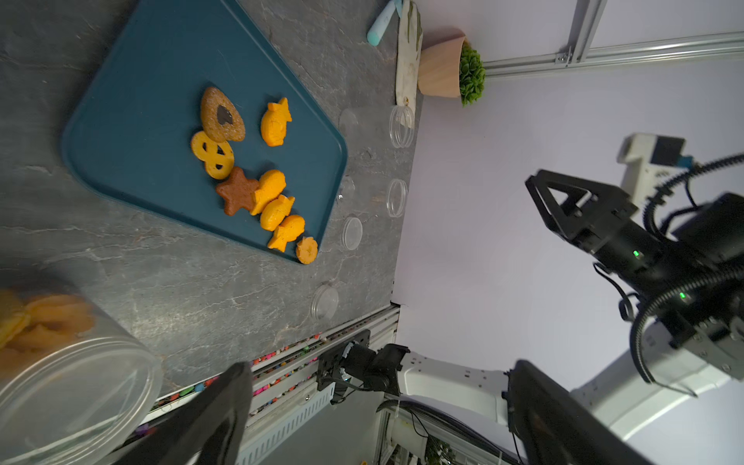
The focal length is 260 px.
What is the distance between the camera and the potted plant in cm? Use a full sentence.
The distance between the lens and the potted plant is 65.7 cm.
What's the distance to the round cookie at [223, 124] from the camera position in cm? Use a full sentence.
The distance from the camera to the round cookie at [223, 124] comes out to 26.7 cm.
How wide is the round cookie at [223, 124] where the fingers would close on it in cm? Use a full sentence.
From the image, the width of the round cookie at [223, 124] is estimated at 3.8 cm.
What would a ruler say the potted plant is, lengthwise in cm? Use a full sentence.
The physical length of the potted plant comes to roughly 17.5 cm.
